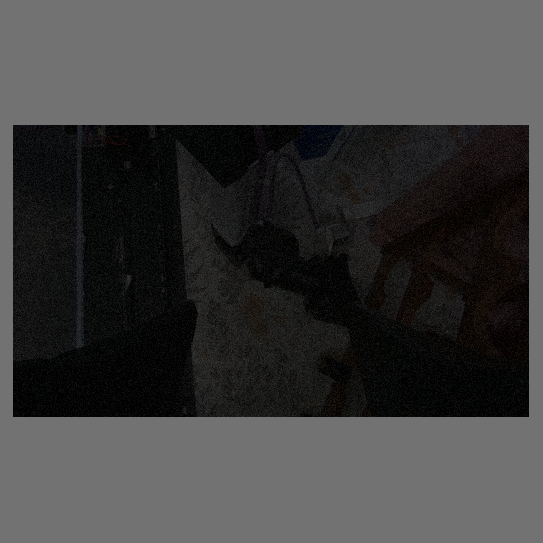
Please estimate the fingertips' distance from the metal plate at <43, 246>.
About 44.9 cm
